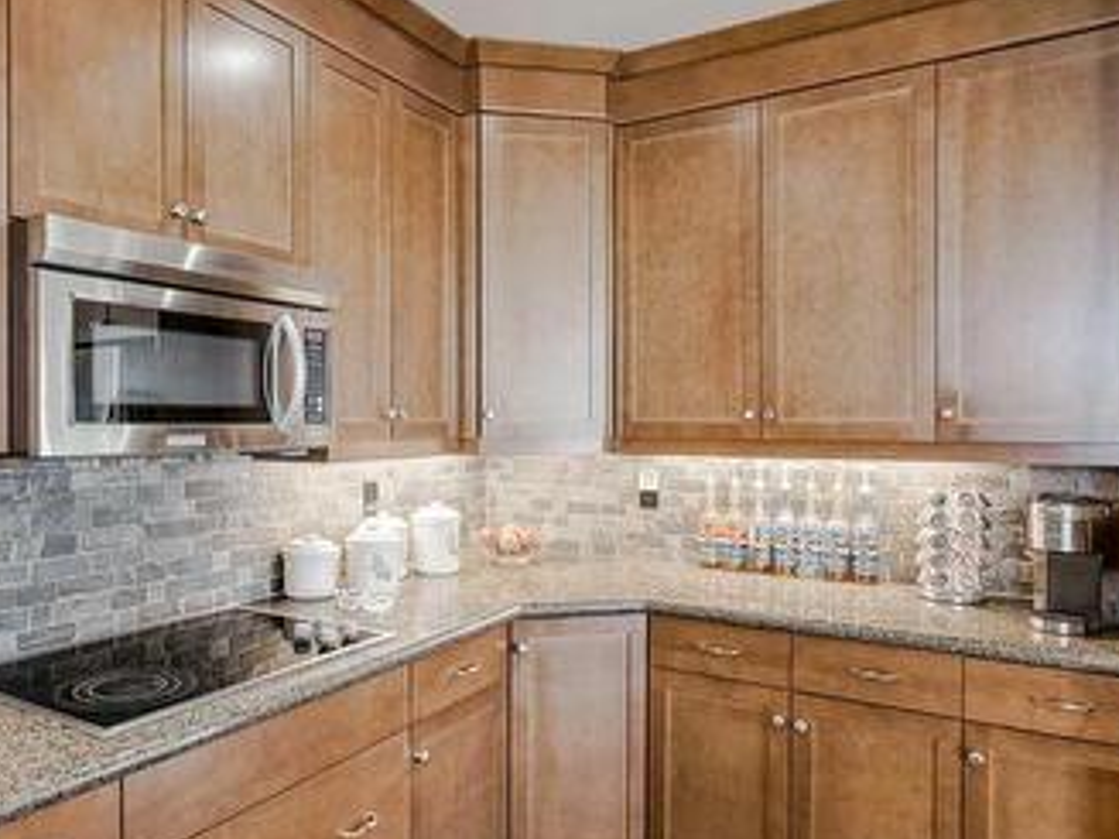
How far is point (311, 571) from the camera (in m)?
2.578
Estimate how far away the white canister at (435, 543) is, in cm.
291.2
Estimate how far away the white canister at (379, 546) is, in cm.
256.2
